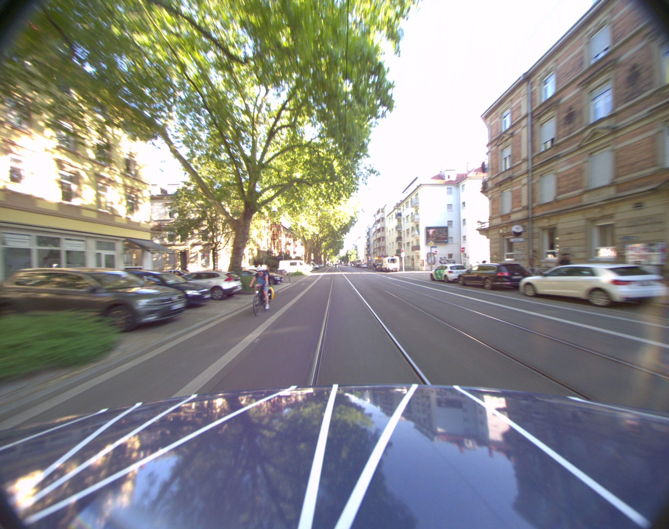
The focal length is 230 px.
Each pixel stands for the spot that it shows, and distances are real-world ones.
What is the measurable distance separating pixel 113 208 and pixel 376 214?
215 feet

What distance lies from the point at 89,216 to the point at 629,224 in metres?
32.4

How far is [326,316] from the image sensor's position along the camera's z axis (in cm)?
762

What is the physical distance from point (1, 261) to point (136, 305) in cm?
1366

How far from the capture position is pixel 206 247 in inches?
1403

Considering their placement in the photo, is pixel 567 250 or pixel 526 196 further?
pixel 526 196

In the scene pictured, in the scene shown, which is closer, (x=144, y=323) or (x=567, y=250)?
(x=144, y=323)

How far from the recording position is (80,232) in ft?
51.9

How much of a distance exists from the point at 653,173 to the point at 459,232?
2849 cm

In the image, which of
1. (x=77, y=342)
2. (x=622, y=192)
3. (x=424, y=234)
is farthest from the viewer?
(x=424, y=234)

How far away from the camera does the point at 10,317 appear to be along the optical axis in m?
5.80

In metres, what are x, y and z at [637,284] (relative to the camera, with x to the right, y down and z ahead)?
(9.22, 0.52, 7.19)

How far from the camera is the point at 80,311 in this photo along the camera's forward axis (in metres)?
5.86

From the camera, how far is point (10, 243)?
40.9 ft

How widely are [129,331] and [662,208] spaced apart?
20970 mm

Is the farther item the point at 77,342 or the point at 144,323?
the point at 144,323

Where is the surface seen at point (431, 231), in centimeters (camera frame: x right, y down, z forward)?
(1563, -574, 3833)

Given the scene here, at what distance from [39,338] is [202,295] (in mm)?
5546

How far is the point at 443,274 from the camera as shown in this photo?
1862 centimetres

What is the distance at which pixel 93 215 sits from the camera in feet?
54.9

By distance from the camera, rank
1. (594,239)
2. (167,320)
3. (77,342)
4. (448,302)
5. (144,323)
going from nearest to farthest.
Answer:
1. (77,342)
2. (144,323)
3. (167,320)
4. (448,302)
5. (594,239)

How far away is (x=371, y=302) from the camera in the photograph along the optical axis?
10.0 metres

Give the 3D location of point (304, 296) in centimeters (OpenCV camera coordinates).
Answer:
(-168, 159, 1280)
